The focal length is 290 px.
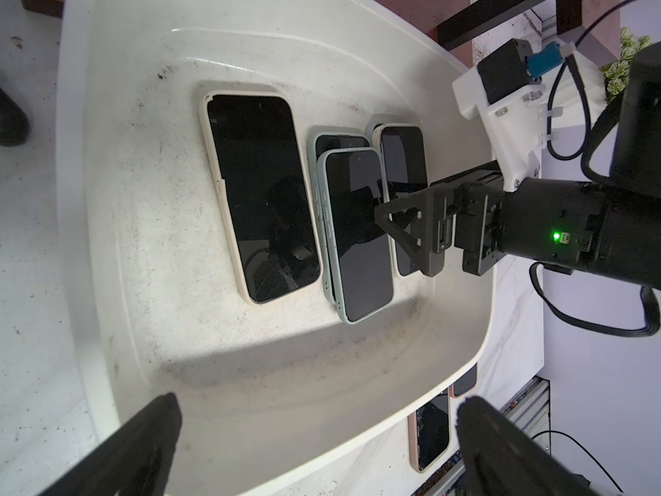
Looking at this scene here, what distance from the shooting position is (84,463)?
2.47 inches

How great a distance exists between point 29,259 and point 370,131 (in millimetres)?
286

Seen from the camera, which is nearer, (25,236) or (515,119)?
(25,236)

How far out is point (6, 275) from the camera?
149mm

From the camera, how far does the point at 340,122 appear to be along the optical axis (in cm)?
28.6

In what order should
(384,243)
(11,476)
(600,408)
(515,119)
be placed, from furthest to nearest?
(600,408), (384,243), (515,119), (11,476)

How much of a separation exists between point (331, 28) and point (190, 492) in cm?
27.6

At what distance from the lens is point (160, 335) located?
193 mm

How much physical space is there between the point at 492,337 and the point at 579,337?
0.935ft

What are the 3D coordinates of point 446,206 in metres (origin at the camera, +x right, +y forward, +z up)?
(0.087, 0.221, 0.030)

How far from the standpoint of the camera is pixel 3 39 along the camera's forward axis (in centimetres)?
14.7

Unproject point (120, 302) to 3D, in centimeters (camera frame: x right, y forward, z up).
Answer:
(-12.6, 17.0, -3.1)

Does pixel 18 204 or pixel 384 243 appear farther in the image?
pixel 384 243

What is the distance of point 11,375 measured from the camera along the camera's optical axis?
15.0 cm

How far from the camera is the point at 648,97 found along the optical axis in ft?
0.476

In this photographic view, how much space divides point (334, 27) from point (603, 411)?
2.771ft

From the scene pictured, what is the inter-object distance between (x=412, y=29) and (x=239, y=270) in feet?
0.722

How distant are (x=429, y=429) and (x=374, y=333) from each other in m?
0.166

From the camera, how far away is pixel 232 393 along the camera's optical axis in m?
0.218

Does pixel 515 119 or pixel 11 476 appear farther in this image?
pixel 515 119

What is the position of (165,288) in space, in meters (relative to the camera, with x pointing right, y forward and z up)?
(-0.113, 0.195, -0.026)

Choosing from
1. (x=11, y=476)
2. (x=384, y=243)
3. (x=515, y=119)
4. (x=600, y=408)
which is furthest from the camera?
(x=600, y=408)

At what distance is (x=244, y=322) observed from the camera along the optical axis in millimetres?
229
